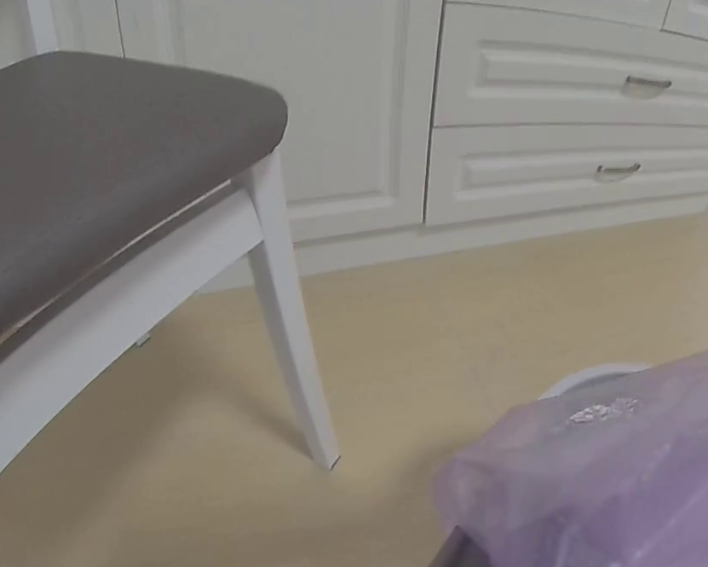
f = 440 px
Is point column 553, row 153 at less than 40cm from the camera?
no
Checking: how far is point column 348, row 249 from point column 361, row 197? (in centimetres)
11.1
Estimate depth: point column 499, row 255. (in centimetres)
81.9
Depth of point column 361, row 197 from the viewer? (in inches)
27.8
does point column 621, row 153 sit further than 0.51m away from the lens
yes
